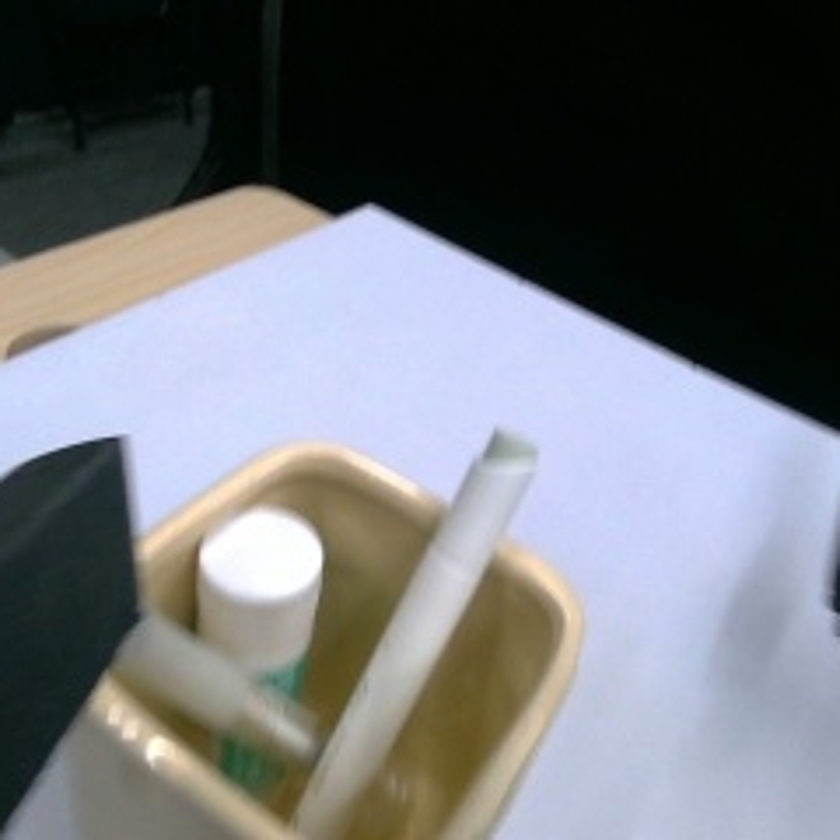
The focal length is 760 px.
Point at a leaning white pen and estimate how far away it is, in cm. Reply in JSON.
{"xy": [428, 631], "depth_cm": 15.7}
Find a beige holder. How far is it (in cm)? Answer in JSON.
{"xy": [463, 691], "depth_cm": 18.7}
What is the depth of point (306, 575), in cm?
15.6
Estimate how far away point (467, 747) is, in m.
0.190
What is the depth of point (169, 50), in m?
2.381
